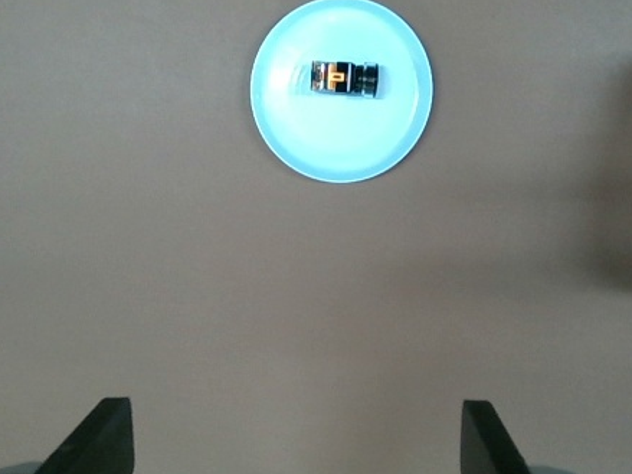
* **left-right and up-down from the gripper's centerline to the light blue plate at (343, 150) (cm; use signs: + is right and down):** +2.1, -9.7
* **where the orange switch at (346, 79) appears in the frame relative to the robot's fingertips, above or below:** above
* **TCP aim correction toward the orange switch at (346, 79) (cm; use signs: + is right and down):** +2.3, -16.5
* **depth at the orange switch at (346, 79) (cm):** 54.8
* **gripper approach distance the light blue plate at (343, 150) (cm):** 43.8
